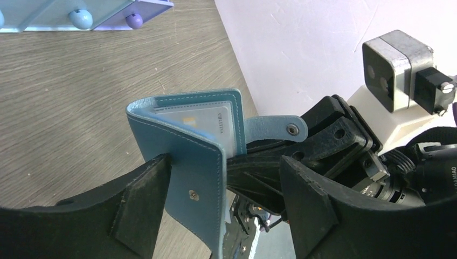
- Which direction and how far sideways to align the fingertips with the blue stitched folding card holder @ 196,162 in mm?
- left: 14 millimeters
